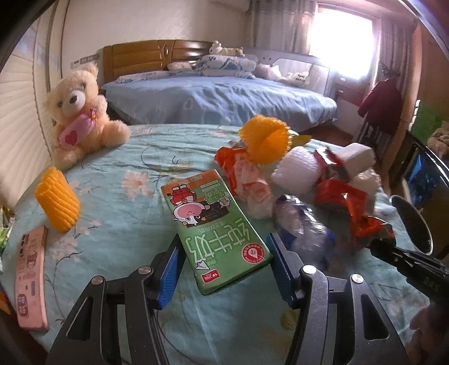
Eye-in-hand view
### Is the measured width of the green milk carton located at x=213, y=224 below 10 cm?
yes

### Does the green milk carton located at x=213, y=224 need to move down or up in the image so that it reaches the blue cover located at x=219, y=98?
up

### i need to know: does the green milk carton located at x=213, y=224 go farther from the camera or closer to the camera when it's moved to the blue cover located at x=219, y=98?
farther

